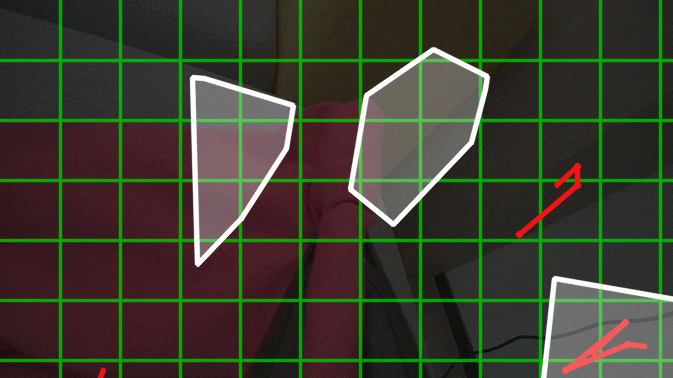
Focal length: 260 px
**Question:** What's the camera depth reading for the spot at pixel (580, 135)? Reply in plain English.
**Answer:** 34.6 centimetres or so.

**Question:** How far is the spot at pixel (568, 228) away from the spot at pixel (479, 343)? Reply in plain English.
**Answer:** The distance is about 40.1 centimetres.

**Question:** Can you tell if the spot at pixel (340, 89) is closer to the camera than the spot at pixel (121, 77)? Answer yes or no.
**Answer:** no

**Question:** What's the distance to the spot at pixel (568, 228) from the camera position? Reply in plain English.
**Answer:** That's 56.1 centimetres.

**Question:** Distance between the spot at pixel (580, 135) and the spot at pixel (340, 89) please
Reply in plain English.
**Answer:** Straight line: 34.9 centimetres.

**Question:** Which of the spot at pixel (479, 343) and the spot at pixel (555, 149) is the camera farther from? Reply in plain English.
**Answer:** That would be the spot at pixel (479, 343).

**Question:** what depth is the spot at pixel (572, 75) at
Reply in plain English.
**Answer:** Estimated at 35.3 centimetres.

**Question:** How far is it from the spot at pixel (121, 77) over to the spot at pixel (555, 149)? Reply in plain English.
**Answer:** approx 53.4 centimetres

